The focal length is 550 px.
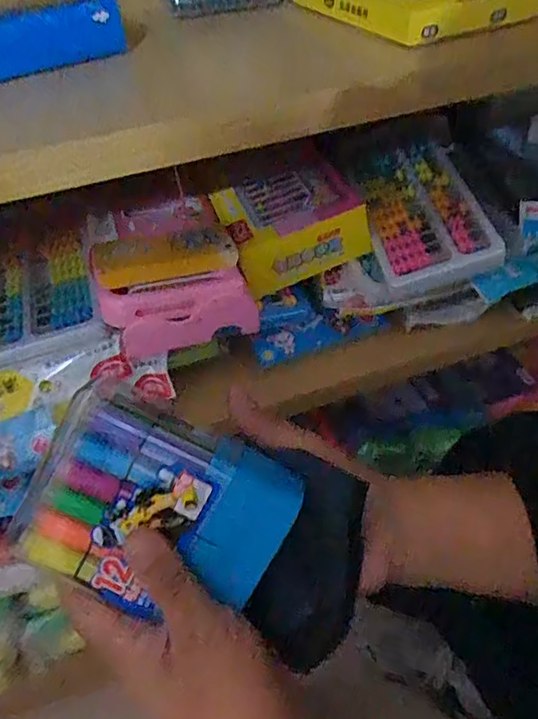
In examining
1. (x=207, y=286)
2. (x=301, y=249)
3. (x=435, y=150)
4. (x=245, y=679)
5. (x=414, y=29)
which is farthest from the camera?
(x=435, y=150)

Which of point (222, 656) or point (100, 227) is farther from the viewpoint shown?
point (100, 227)

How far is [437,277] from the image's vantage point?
436 millimetres

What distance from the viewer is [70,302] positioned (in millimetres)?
451

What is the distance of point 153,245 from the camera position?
1.434ft

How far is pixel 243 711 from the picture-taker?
9.48 inches

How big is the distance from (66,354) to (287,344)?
18.3 cm

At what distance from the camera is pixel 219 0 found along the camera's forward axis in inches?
16.92

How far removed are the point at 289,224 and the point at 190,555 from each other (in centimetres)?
28.3

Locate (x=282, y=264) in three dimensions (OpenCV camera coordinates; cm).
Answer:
(1.2, -8.2, 46.8)

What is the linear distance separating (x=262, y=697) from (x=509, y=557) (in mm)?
146

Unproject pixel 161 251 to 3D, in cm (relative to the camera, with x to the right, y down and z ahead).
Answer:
(-8.5, -8.6, 43.0)

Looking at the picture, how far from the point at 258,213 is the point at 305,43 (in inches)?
5.65

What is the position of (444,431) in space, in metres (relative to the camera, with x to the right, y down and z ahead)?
(0.185, 0.075, 0.584)

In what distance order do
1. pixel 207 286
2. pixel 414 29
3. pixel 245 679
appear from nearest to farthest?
pixel 245 679 < pixel 414 29 < pixel 207 286

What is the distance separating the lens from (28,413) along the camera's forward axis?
0.42m

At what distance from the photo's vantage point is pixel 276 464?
28.1 centimetres

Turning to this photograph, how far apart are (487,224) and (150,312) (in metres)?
0.28

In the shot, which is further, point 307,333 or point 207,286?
point 307,333

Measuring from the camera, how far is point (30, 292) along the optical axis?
471 millimetres

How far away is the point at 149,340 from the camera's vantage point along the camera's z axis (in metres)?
0.42

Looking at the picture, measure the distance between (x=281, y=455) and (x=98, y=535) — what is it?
0.09 meters

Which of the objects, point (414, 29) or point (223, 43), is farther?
point (223, 43)
